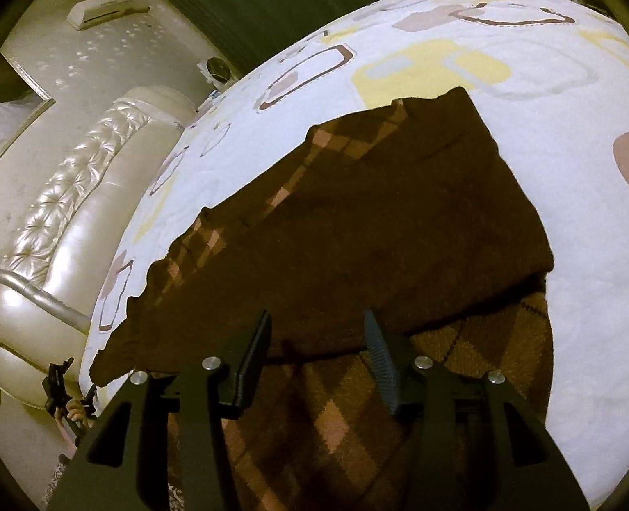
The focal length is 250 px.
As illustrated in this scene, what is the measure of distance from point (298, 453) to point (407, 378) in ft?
0.253

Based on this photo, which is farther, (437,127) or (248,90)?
(248,90)

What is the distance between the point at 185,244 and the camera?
0.299m

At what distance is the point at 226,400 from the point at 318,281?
0.091 m

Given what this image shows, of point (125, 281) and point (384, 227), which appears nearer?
point (384, 227)

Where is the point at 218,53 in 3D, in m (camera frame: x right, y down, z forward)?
(-1.042, -2.161, 1.912)

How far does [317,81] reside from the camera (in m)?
0.366

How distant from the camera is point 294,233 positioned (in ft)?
0.580

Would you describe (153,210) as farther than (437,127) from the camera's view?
Yes

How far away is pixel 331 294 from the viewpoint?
134 mm

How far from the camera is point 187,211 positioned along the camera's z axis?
0.394 metres

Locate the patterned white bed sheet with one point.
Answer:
[585, 306]

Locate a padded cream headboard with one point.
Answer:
[73,200]

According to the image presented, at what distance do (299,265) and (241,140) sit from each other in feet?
1.148

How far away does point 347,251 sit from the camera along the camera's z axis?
142 mm

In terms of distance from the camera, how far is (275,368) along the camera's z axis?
0.441 feet

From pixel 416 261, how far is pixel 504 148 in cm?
10.6

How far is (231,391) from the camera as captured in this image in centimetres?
6.5

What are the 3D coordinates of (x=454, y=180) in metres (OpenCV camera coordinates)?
(0.076, -0.040, 0.117)
